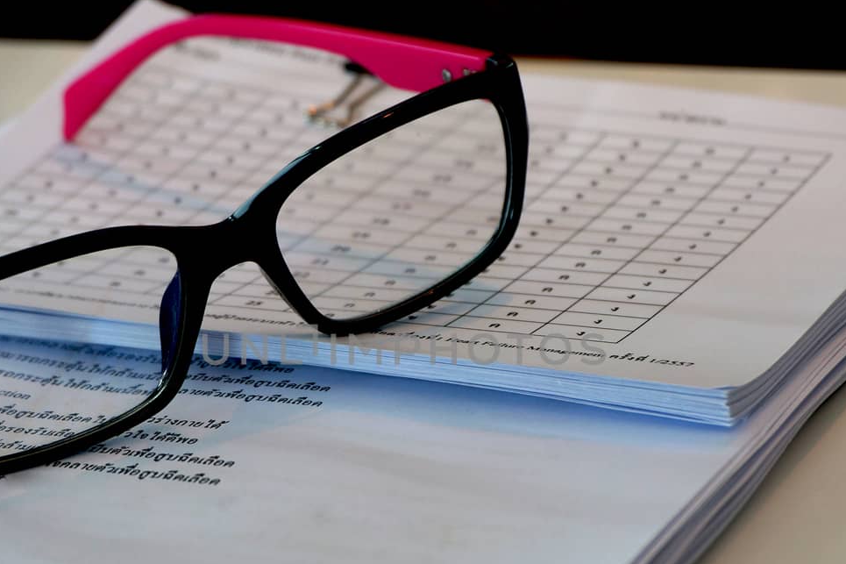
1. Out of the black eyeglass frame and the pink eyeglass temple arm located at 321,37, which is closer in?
black eyeglass frame
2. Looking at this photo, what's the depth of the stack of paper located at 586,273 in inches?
13.4
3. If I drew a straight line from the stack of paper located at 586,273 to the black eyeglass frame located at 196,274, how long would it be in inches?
2.8
